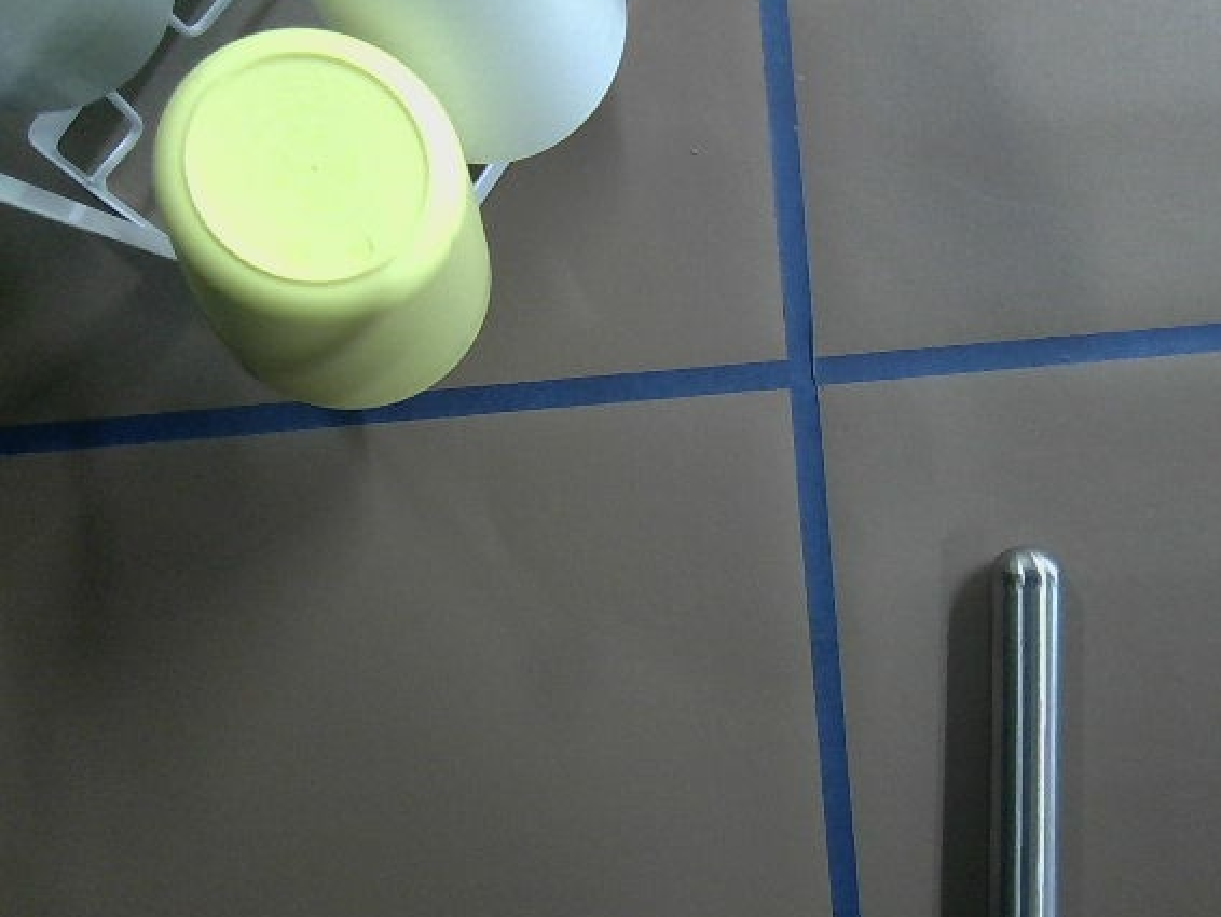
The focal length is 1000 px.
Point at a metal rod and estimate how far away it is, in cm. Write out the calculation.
Location: (1027, 575)
Opposite edges: (999, 774), (1058, 774)
Size in the image = 1058 - 999 = 59 px
Physical size ≈ 2.0 cm
Depth = focal length × physical size / size in the image = 1000 × 2.0 / 59 = 33.9 cm
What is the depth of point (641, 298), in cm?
34.8
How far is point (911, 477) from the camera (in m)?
0.354
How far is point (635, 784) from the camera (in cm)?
35.6
